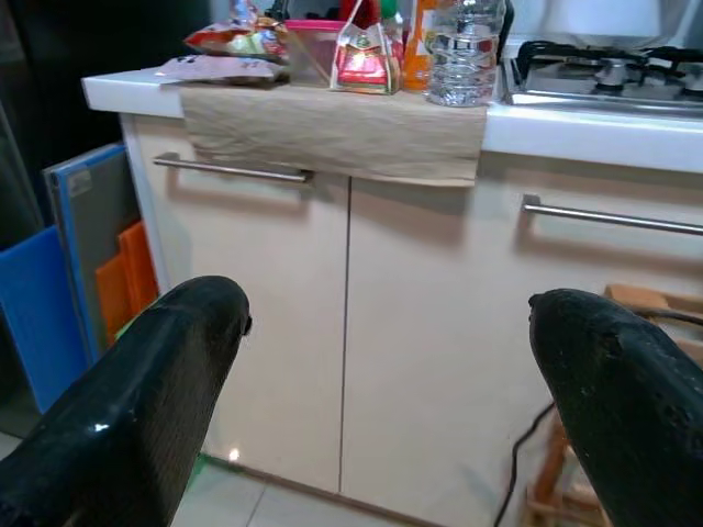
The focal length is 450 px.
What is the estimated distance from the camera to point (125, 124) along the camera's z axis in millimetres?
568

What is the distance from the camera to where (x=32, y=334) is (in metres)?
0.569

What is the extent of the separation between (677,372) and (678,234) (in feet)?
1.505

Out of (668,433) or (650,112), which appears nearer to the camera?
(668,433)

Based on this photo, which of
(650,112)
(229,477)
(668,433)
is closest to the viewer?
(668,433)

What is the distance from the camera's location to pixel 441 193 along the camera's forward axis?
0.490 metres

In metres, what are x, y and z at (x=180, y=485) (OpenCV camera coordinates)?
(-0.028, 0.038, 0.075)

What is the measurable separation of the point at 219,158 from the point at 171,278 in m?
0.235

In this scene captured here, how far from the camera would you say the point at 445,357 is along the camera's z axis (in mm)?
592

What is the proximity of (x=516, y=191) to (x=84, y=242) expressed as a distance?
515 millimetres

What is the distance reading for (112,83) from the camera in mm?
549

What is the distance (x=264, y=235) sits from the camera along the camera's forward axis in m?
0.592

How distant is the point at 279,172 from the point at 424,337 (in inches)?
11.05

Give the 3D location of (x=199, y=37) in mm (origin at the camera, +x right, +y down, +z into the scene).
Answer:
(-170, -251, 505)

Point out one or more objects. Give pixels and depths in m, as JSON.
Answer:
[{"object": "brown paper sheet", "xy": [328, 131], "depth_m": 0.482}]

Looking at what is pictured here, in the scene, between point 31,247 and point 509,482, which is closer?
point 31,247

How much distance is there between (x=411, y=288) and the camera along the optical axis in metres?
0.560

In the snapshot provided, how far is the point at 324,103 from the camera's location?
47.9 centimetres
